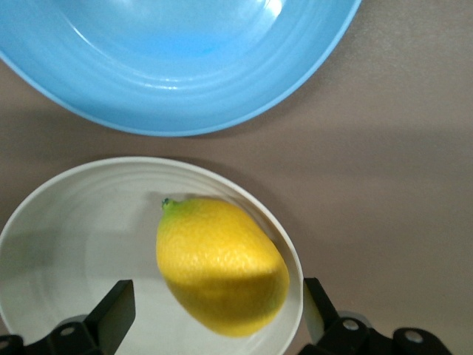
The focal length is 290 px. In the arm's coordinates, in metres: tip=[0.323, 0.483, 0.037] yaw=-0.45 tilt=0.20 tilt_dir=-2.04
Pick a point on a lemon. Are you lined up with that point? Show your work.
Lemon: at (222, 268)
Spot straight below the gripper: (219, 282)
Offset right in the picture ≈ 0.003 m
Offset up in the picture ≈ 0.020 m
Picture right, in the arm's axes = (cos(yaw), sin(yaw)) = (cos(-0.45), sin(-0.45)) = (0.900, -0.435)
Picture up, in the arm's axes = (-sin(yaw), cos(yaw)) = (0.435, 0.900)
Move = offset right × picture right + offset up × picture up = 0.003 × (0.900, -0.435) + 0.020 × (0.435, 0.900) = (0.011, 0.017) m
Goal = tip + move = (0.323, 0.483) + (0.011, 0.017) = (0.334, 0.500) m
Distance to move = √(0.011² + 0.017²) = 0.02025 m
Lined up (within 0.02 m)? 0.02025 ≥ 0.02, so no
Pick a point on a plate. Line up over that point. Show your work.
Plate: at (81, 236)
Spot straight below the gripper: (219, 282)
Offset right in the picture ≈ -0.095 m
Offset up in the picture ≈ 0.012 m
Picture right, in the arm's axes = (cos(yaw), sin(yaw)) = (cos(-0.45), sin(-0.45)) = (0.900, -0.435)
Picture up, in the arm's axes = (-sin(yaw), cos(yaw)) = (0.435, 0.900)
Move = offset right × picture right + offset up × picture up = -0.095 × (0.900, -0.435) + 0.012 × (0.435, 0.900) = (-0.080, 0.052) m
Goal = tip + move = (0.323, 0.483) + (-0.080, 0.052) = (0.243, 0.535) m
Distance to move = √((-0.080)² + 0.052²) = 0.095 m
Lined up before moving (within 0.02 m)? 0.095 ≥ 0.02, so no
